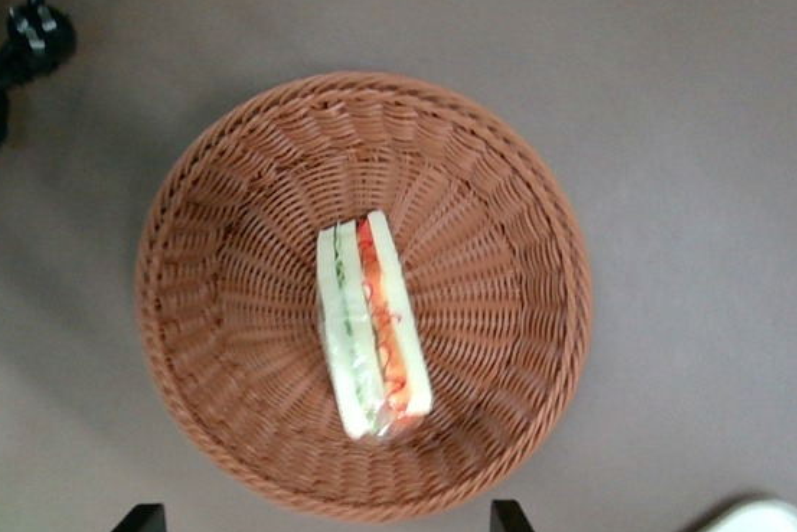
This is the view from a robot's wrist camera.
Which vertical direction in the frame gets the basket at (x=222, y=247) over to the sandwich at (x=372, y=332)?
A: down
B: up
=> A
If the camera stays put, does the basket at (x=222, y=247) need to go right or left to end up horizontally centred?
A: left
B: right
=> B
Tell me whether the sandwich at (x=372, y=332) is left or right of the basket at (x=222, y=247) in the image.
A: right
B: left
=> A
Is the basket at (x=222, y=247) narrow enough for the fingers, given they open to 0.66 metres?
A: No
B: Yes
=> B
